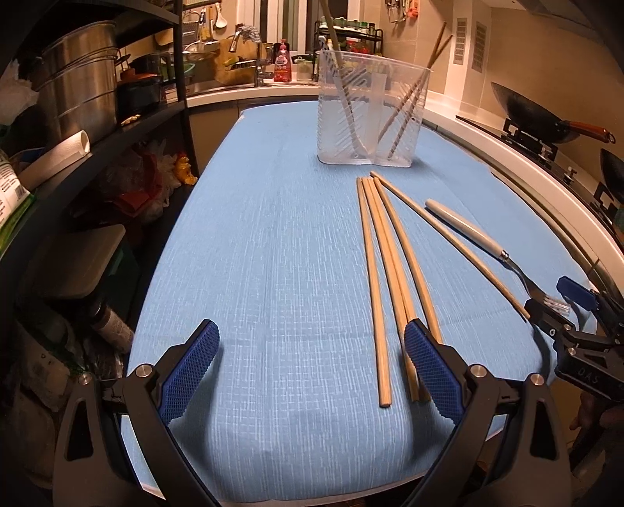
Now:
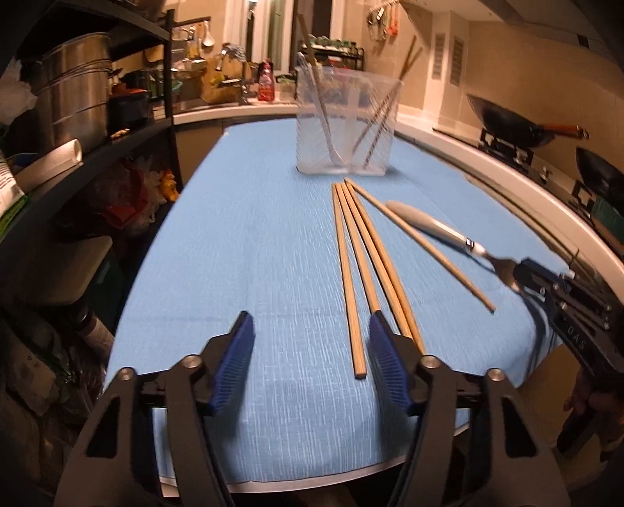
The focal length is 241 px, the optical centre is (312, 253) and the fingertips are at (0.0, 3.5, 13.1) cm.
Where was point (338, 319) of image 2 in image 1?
[364, 341]
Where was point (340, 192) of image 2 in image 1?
[366, 188]
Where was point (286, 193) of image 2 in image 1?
[308, 187]
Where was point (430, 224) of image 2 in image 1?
[463, 225]
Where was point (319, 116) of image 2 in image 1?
[342, 102]
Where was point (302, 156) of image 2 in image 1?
[323, 145]
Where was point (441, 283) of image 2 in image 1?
[470, 298]
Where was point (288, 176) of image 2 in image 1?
[309, 167]
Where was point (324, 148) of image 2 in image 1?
[347, 137]
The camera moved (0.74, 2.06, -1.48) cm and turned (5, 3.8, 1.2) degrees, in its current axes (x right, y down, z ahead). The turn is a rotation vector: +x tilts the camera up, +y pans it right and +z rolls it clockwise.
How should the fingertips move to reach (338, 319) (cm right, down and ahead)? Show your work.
Match in image 1: (364, 341)
Lens distortion: too large to triangulate
Depth by eye: about 14.0 cm
Right of the camera = (x - centre x) * depth / focal length = (338 - 312) * 14.0 / 241 = 1.5 cm
Down from the camera = (y - centre y) * depth / focal length = (319 - 253) * 14.0 / 241 = 3.8 cm
From the fingertips = (right, down, depth) - fingertips = (1.5, 3.8, 14.0) - (0.0, 3.5, 13.1) = (1.5, 0.3, 0.9) cm
Between the fingers? maybe
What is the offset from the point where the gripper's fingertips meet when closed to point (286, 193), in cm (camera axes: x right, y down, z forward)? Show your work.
Match in image 1: (308, 187)
Lens distortion: small
With the camera's turn undone = (308, 187) rotated by (-5, -3.8, -1.2) degrees = (291, 209)
Shift in y = 209 - 193 = 16 px
Pixels from centre = 209 - 253 = -44 px
Depth = (focal length * move down - pixels from centre * move ahead) / shift = (241 * 2.06 - (-44) * (-1.48)) / 16 = (496.46 - 65.12) / 16 = 431.34 / 16 = 27.0 cm
Right of the camera: about -3.0 cm
Down from the camera: about -7.0 cm
From the fingertips = (right, down, depth) - fingertips = (-3.0, -7.0, 27.0) - (0.0, 3.5, 13.1) = (-3.0, -10.5, 13.9) cm
Between the fingers? no
